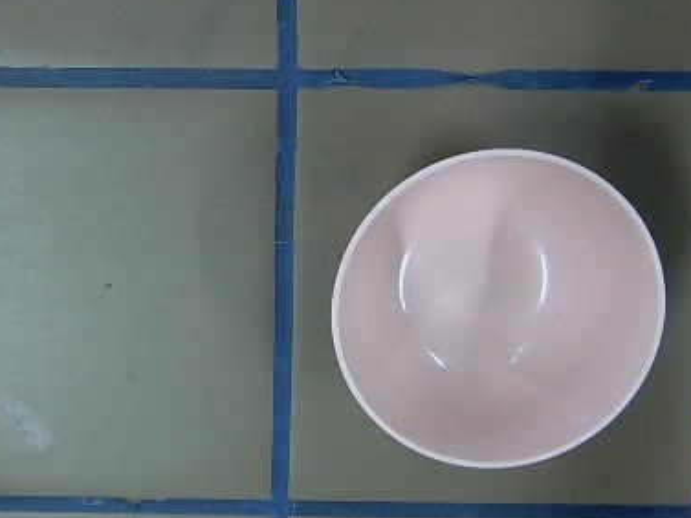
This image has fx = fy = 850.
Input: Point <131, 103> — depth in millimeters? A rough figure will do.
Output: 421 millimetres
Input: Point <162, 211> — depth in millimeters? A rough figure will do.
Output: 436 millimetres
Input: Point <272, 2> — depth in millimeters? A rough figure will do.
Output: 414 millimetres
